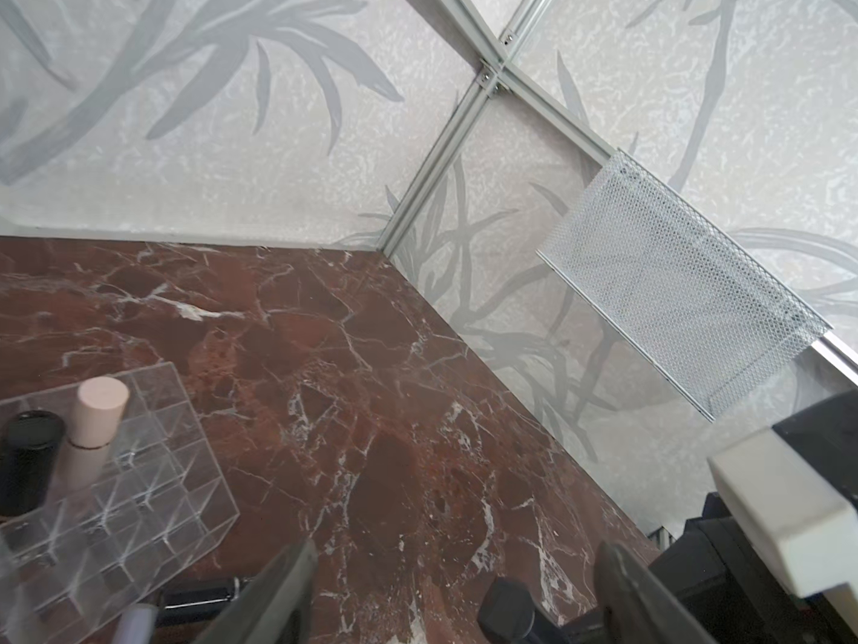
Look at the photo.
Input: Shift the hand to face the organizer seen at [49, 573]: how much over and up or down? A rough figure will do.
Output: Left 208 mm, down 110 mm
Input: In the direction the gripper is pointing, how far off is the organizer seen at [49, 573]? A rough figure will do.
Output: 73 mm
